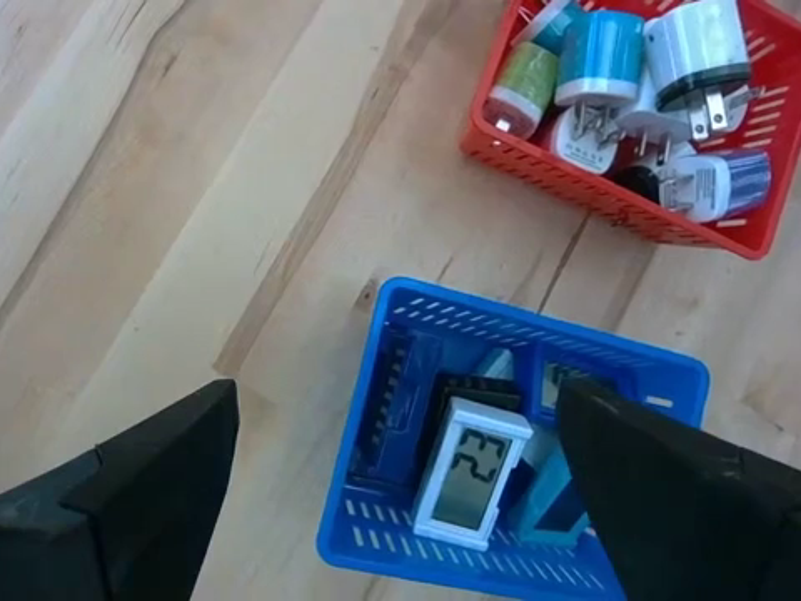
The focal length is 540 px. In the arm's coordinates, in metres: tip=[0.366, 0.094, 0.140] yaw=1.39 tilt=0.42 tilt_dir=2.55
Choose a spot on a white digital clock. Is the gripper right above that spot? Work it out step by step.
White digital clock: at (486, 433)
Where the gripper would land: (318, 355)
Error right in the image ≈ 0.068 m
Error up in the image ≈ -0.031 m
Image right, in the arm's axes = (cos(yaw), sin(yaw)) = (cos(1.39), sin(1.39)) = (0.180, 0.984)
Image up, in the arm's axes = (-sin(yaw), cos(yaw)) = (-0.984, 0.180)
Move = error right × image right + error up × image up = 0.068 × (0.180, 0.984) + (-0.031) × (-0.984, 0.180) = (0.043, 0.061) m
Target = tip + move = (0.366, 0.094) + (0.043, 0.061) = (0.409, 0.155) m
Length of the move = √(0.043² + 0.061²) = 0.075 m
Lined up (within 0.02 m)? 0.075 ≥ 0.02, so no
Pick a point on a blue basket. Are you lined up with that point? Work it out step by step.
Blue basket: at (574, 575)
Where the gripper would land: (318, 355)
Error right in the image ≈ 0.110 m
Error up in the image ≈ -0.096 m
Image right, in the arm's axes = (cos(yaw), sin(yaw)) = (cos(1.39), sin(1.39)) = (0.180, 0.984)
Image up, in the arm's axes = (-sin(yaw), cos(yaw)) = (-0.984, 0.180)
Move = error right × image right + error up × image up = 0.110 × (0.180, 0.984) + (-0.096) × (-0.984, 0.180) = (0.114, 0.091) m
Target = tip + move = (0.366, 0.094) + (0.114, 0.091) = (0.480, 0.185) m
Length of the move = √(0.114² + 0.091²) = 0.146 m
Lined up (within 0.02 m)? 0.146 ≥ 0.02, so no
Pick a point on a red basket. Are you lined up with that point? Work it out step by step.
Red basket: at (786, 44)
Where the gripper would land: (318, 355)
Error right in the image ≈ 0.221 m
Error up in the image ≈ 0.150 m
Image right, in the arm's axes = (cos(yaw), sin(yaw)) = (cos(1.39), sin(1.39)) = (0.180, 0.984)
Image up, in the arm's axes = (-sin(yaw), cos(yaw)) = (-0.984, 0.180)
Move = error right × image right + error up × image up = 0.221 × (0.180, 0.984) + 0.150 × (-0.984, 0.180) = (-0.108, 0.244) m
Target = tip + move = (0.366, 0.094) + (-0.108, 0.244) = (0.258, 0.338) m
Length of the move = √((-0.108)² + 0.244²) = 0.267 m
Lined up (within 0.02 m)? 0.267 ≥ 0.02, so no
